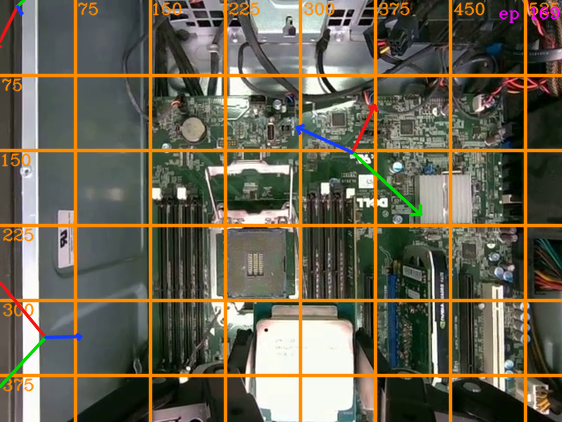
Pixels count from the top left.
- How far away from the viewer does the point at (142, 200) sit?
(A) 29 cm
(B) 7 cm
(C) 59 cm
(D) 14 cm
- A
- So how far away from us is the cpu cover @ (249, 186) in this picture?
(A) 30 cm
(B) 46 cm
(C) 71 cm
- A
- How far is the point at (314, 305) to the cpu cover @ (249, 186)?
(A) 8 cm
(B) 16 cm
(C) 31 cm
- B
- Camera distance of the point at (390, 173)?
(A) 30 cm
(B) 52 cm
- A
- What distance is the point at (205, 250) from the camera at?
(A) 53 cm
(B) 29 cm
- B
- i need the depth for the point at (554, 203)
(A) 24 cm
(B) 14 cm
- A
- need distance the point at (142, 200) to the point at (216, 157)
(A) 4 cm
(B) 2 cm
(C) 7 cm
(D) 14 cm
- C
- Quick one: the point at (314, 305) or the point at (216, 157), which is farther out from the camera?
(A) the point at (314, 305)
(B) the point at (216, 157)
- B
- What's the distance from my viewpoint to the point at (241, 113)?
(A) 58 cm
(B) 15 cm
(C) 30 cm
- C
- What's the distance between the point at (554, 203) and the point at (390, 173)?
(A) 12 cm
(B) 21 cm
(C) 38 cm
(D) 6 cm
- A
